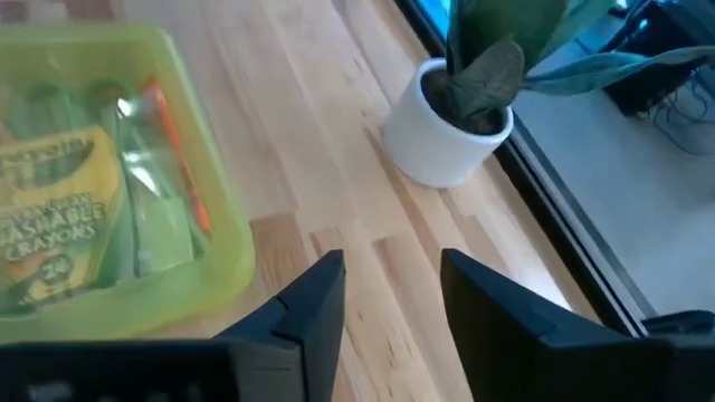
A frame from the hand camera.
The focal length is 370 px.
green-and-yellow crayon box visible:
Y
